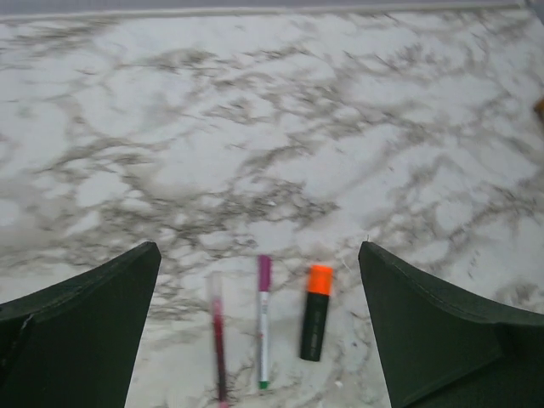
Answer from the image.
[request] distance from pixel 420,384 to pixel 189,207?
a) 34.4 centimetres
b) 63.1 centimetres
[reply] a
[request] What's the spatial distance between pixel 274,116 and pixel 353,326?
a) 29.4 centimetres
b) 3.4 centimetres
c) 7.0 centimetres
d) 14.4 centimetres
[reply] a
[request] how far away is pixel 464,195 from pixel 328,199
a) 34.1 centimetres
b) 21.6 centimetres
c) 53.8 centimetres
d) 13.6 centimetres
[reply] b
